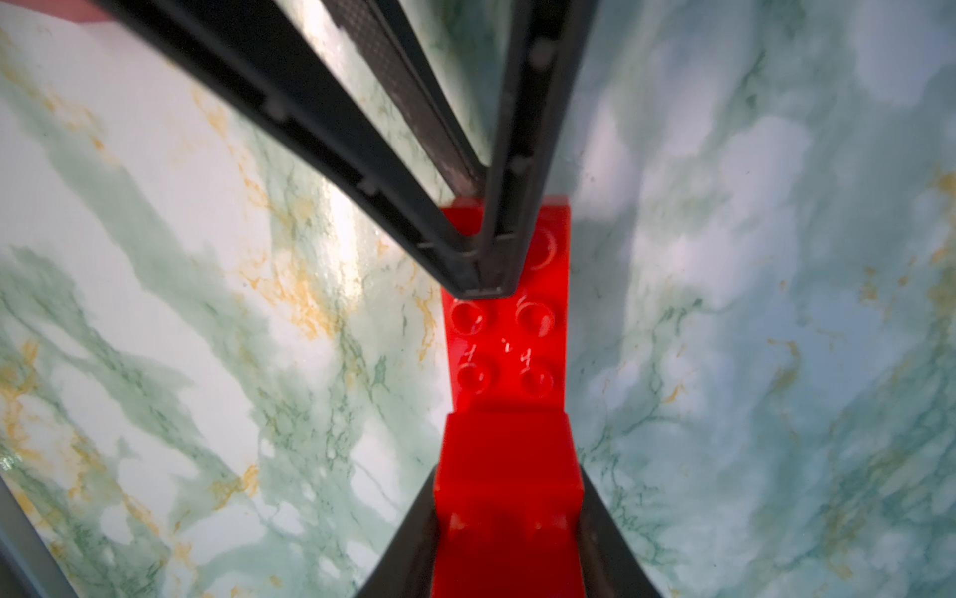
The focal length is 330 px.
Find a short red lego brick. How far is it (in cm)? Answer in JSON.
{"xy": [506, 337], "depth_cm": 8.0}
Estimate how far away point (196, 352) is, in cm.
13.6
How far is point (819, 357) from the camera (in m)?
0.13
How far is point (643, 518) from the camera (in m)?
0.16
